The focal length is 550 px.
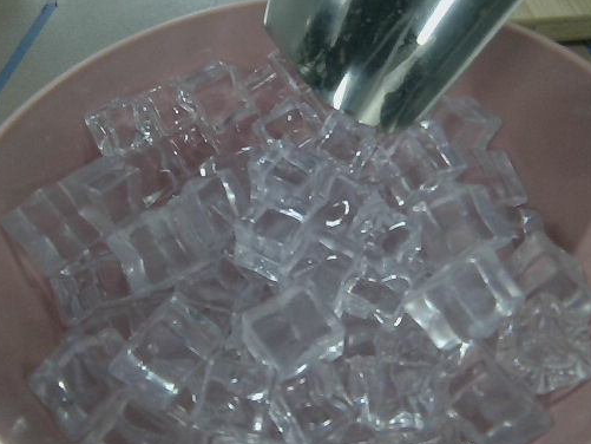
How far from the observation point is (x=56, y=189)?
7.81 inches

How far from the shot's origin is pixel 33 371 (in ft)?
0.58

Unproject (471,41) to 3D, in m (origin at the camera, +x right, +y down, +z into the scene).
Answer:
(0.046, -0.047, 0.145)

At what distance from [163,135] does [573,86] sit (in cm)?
15.6

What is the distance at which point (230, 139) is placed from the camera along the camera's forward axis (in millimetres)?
237

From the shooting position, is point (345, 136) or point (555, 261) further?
point (345, 136)

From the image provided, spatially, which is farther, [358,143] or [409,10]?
[358,143]

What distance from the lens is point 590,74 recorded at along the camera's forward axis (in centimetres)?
19.0

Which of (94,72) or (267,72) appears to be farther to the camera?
(267,72)

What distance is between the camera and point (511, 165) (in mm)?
216

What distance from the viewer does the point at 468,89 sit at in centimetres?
23.4

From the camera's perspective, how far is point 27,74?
39.4cm

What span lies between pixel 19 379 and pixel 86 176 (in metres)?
0.08

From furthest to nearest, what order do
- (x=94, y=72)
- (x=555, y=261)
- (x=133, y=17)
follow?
(x=133, y=17), (x=94, y=72), (x=555, y=261)

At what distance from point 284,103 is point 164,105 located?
52 millimetres

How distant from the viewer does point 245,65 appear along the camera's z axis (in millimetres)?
241

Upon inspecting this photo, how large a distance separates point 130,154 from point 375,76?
4.32 inches

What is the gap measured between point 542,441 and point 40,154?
186mm

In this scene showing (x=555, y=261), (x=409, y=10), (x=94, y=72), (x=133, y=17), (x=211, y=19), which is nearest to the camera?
(x=409, y=10)

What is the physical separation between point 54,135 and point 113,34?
0.816ft

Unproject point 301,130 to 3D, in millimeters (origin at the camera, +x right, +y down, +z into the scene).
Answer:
(3, -40, 239)

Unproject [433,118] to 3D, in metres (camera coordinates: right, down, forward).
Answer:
(0.059, -0.044, 0.235)

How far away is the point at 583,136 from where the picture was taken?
0.640 ft
